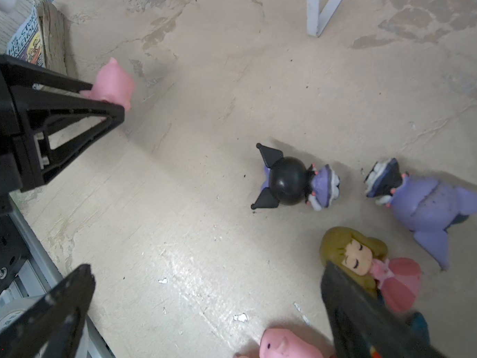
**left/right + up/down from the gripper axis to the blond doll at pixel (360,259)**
Right 10.3 cm, down 4.3 cm.

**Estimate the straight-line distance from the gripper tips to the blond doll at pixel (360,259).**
12.0 cm.

